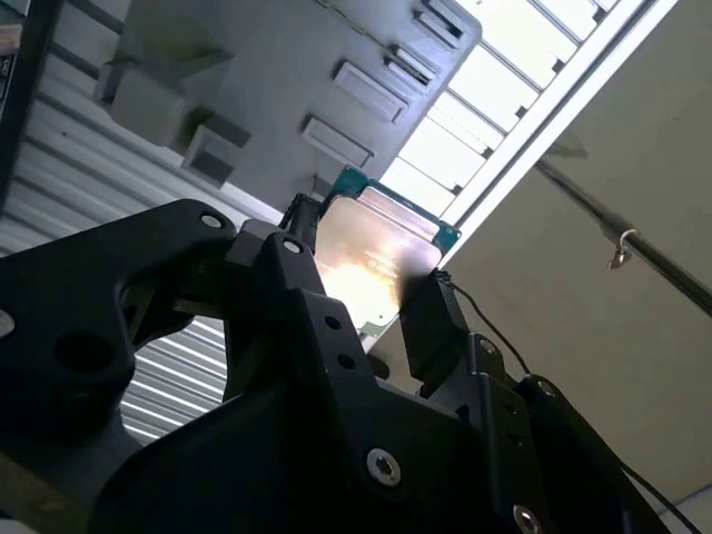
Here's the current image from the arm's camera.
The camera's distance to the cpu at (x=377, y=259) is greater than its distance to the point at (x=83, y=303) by 0.078m.
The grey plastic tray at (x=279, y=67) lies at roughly 0.325m from the camera.
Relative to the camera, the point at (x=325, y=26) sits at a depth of 0.311m.
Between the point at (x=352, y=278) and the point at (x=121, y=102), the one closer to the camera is the point at (x=352, y=278).
